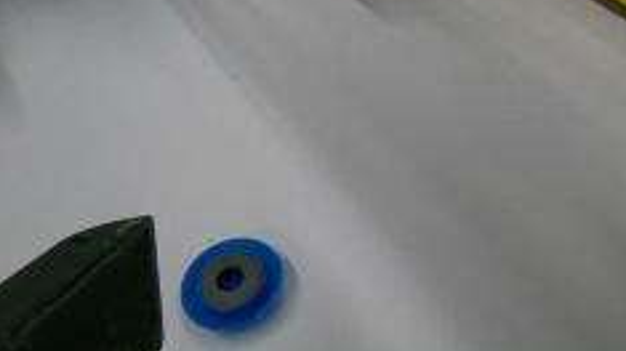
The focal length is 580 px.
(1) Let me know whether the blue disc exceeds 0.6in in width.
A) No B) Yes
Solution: B
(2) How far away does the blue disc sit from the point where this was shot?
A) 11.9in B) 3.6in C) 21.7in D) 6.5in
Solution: D
